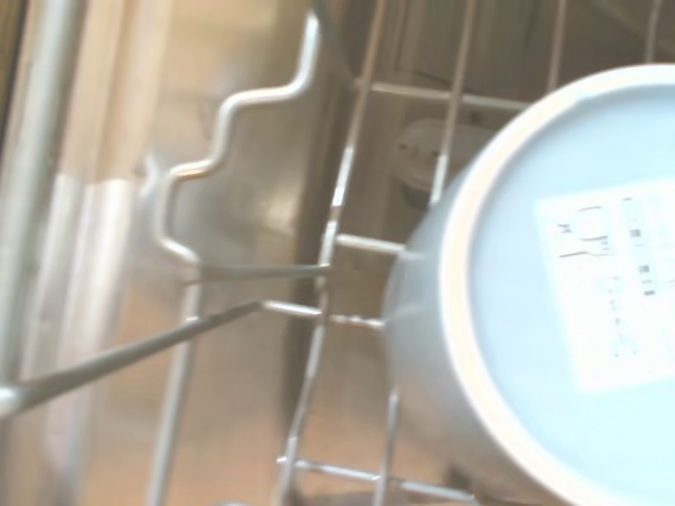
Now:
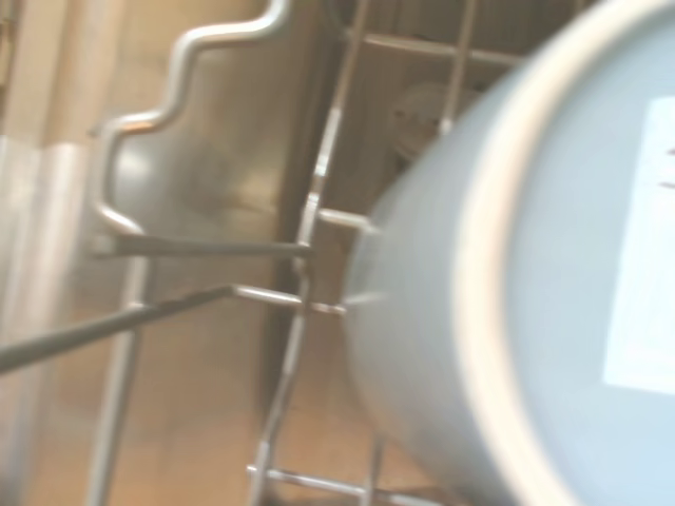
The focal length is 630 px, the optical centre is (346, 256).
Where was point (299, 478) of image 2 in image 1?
[322, 467]
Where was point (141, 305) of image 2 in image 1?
[197, 318]
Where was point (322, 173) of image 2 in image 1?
[339, 203]
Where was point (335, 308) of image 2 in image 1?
[351, 319]
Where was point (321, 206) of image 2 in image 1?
[338, 231]
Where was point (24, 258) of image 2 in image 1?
[80, 279]
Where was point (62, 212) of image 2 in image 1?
[112, 238]
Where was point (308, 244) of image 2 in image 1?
[328, 264]
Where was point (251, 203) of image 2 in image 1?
[274, 227]
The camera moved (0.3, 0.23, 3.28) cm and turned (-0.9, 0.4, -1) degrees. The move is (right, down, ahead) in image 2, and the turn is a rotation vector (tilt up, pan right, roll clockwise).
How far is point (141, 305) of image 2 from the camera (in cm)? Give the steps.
Match in image 1: (197, 318)
Lens distortion: small
Without the rotation = (197, 318) rotated by (0.9, -0.4, 1) degrees = (192, 305)
Parallax in x = 192 - 141 = 51 px
Pixels from centre = 192 - 346 = -154 px
Depth = (focal length * move right - pixels from centre * move ahead) / parallax = (630 * 0.3 - (-154) * 3.28) / 51 = (189 - (-505.12)) / 51 = 694.12 / 51 = 13.6 cm
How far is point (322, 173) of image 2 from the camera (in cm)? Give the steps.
Match in image 1: (339, 203)
Lens distortion: small
Without the rotation = (339, 203) rotated by (0.9, -0.4, 1) degrees = (336, 193)
Parallax in y = 193 - 173 = 20 px
Pixels from centre = 193 - 256 = -63 px
Depth = (focal length * move down - pixels from centre * move ahead) / parallax = (630 * 0.23 - (-63) * 3.28) / 20 = (144.9 - (-206.64)) / 20 = 351.54 / 20 = 17.6 cm
